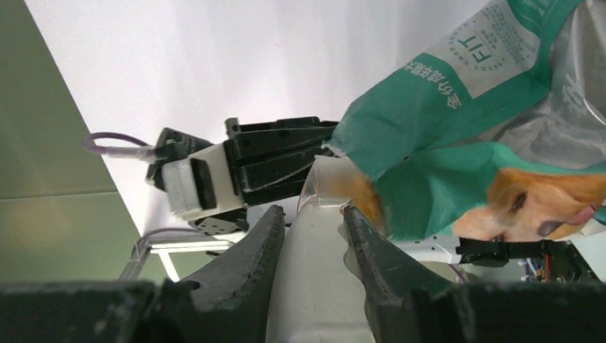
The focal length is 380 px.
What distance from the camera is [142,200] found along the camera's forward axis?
1.06 meters

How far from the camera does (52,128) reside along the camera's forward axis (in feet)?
4.63

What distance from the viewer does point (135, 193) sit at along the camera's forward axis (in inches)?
41.29

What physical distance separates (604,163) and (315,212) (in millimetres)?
154

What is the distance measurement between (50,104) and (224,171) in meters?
1.34

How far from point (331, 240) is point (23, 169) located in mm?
1791

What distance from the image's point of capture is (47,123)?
1401mm

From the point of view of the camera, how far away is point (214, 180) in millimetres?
327

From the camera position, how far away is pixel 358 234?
0.11 metres

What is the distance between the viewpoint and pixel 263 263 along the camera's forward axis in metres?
0.09

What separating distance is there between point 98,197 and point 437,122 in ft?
5.38

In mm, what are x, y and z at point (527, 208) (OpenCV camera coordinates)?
(131, 22, 215)

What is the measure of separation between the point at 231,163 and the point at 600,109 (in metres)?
0.26

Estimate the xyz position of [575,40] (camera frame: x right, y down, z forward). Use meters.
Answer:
(0.145, -0.070, 0.192)

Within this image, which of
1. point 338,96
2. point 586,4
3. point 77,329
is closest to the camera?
point 77,329

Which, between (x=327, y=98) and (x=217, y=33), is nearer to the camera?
(x=217, y=33)

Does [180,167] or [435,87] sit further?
[180,167]

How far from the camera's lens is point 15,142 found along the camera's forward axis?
145.6 centimetres

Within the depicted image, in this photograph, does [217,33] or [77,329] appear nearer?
[77,329]

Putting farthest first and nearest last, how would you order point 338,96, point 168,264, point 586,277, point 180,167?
point 168,264, point 338,96, point 586,277, point 180,167

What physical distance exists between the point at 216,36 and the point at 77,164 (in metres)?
1.03

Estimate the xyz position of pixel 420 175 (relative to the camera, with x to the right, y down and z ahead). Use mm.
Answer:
(66, 2, 208)

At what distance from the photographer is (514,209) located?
0.22m
